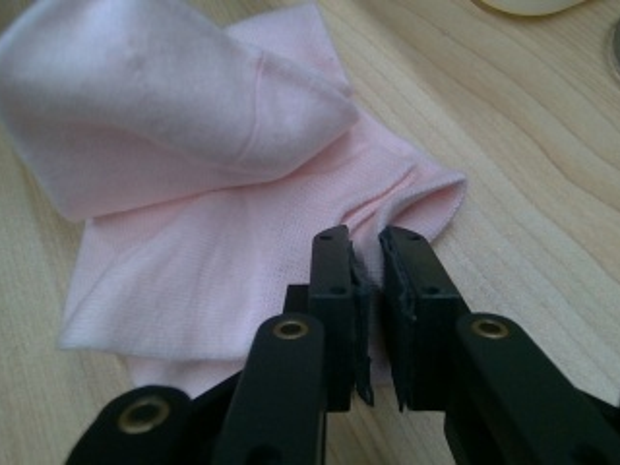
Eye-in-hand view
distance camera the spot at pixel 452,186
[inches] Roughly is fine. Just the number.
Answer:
4
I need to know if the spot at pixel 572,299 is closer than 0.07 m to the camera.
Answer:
no
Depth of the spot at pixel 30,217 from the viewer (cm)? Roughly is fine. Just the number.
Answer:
13
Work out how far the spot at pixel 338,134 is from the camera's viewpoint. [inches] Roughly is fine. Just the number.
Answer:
4
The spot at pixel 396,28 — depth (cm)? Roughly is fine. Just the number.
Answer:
16
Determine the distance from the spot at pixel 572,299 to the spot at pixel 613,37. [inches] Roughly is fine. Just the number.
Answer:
4
